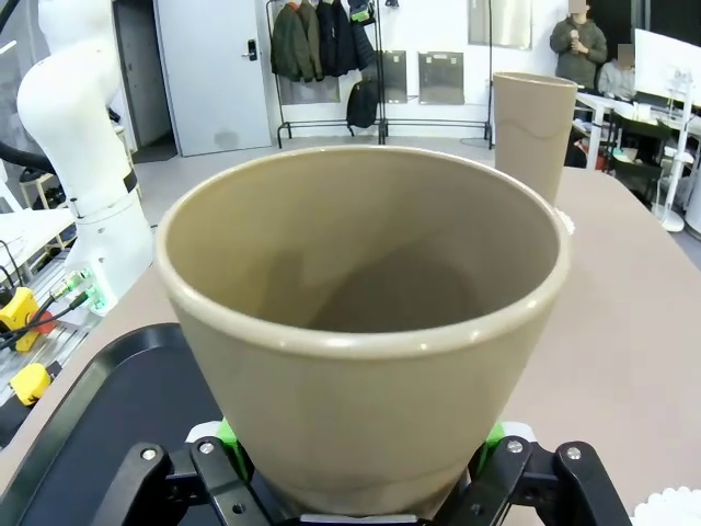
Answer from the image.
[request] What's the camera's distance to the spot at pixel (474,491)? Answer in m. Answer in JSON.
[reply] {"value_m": 0.078}
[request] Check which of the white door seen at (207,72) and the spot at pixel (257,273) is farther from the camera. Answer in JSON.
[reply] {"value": "white door seen at (207,72)"}
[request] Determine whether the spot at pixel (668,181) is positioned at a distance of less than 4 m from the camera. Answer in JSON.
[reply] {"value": true}
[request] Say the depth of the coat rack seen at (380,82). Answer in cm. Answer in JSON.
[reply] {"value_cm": 333.5}
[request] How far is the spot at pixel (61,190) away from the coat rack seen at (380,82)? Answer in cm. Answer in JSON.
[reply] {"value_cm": 281.9}
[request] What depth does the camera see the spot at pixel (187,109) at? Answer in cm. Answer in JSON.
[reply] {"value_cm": 364.3}
